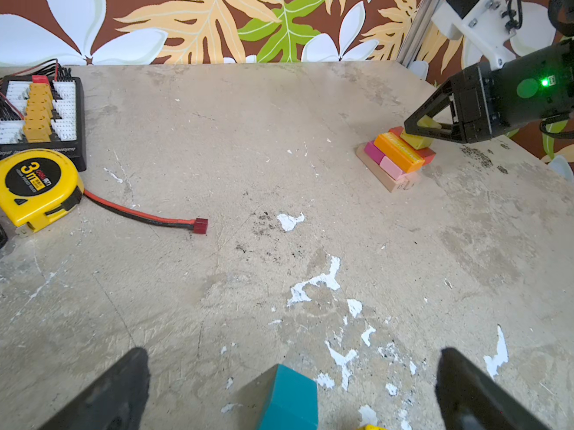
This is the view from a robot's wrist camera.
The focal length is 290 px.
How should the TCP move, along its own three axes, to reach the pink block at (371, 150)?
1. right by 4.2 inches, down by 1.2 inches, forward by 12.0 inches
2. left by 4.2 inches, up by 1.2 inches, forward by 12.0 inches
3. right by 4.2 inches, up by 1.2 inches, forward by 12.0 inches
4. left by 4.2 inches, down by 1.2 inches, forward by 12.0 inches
1
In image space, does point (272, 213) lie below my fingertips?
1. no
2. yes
1
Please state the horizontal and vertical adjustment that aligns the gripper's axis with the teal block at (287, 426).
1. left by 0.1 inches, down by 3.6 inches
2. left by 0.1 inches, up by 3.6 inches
1
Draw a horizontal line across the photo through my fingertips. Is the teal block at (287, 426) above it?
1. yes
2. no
2
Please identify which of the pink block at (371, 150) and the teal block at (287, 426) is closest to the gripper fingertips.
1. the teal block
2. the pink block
1
